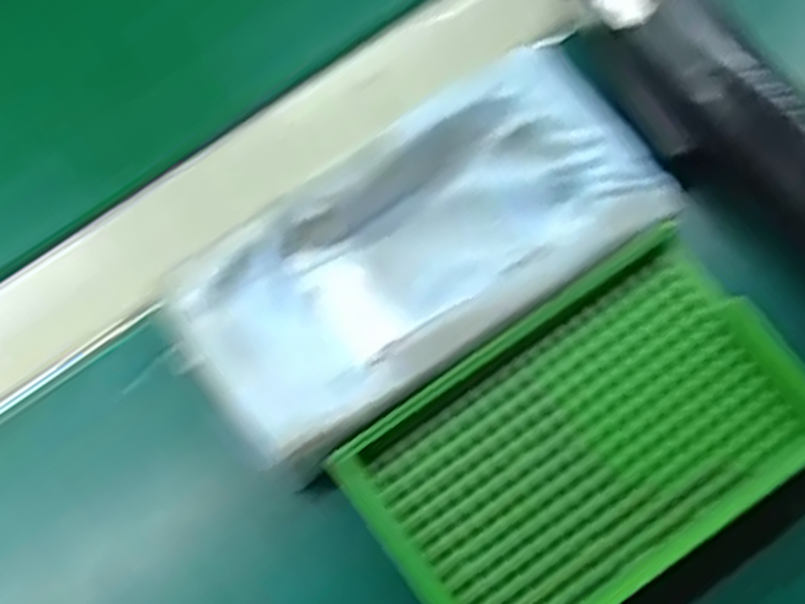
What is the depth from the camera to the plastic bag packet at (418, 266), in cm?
35.7
